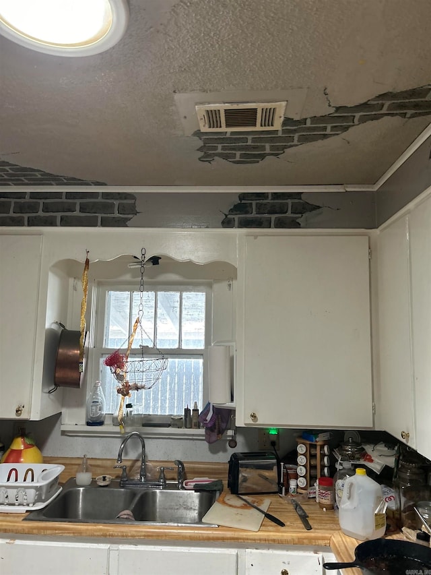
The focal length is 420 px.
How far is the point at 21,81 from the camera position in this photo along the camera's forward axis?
1310 mm

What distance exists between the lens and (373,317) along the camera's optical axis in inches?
82.4

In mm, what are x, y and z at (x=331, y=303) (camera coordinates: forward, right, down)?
(2094, 575, 80)

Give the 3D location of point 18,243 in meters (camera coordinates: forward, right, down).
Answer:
(2.23, -1.04, -0.23)

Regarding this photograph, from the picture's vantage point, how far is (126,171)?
6.70 ft

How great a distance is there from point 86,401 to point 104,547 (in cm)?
89

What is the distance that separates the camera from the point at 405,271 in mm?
1754

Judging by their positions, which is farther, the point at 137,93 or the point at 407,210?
the point at 407,210

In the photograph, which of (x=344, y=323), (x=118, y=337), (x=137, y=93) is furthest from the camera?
(x=118, y=337)

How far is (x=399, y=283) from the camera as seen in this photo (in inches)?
71.8

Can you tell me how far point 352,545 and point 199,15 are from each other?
72.1 inches

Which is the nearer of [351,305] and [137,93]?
[137,93]

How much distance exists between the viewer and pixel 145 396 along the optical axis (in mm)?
2520

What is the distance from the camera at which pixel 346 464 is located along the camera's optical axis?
77.5 inches

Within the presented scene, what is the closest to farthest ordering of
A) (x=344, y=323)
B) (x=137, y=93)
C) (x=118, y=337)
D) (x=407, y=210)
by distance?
(x=137, y=93)
(x=407, y=210)
(x=344, y=323)
(x=118, y=337)

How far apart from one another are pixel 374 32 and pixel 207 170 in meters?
1.03

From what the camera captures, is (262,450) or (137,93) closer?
(137,93)

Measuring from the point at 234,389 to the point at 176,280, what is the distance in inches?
28.9

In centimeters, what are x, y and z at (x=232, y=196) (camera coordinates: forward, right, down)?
(224, 9, -48)

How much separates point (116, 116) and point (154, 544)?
169cm

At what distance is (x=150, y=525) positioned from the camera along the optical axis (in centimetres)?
177

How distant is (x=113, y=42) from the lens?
3.64ft

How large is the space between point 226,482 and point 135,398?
702 millimetres
